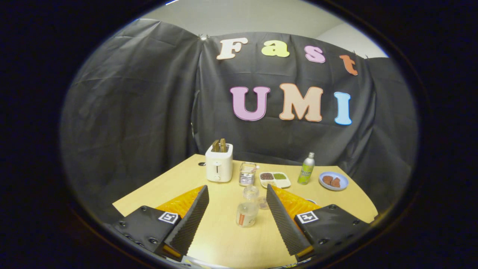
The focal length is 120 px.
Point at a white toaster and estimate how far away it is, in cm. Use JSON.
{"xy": [218, 159], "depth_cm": 51.7}
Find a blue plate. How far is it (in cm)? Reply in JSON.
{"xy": [334, 189], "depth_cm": 43.1}
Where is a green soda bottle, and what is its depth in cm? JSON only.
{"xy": [309, 163], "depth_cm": 51.0}
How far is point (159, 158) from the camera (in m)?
0.694
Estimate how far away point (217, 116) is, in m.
0.956
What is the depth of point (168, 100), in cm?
71.4
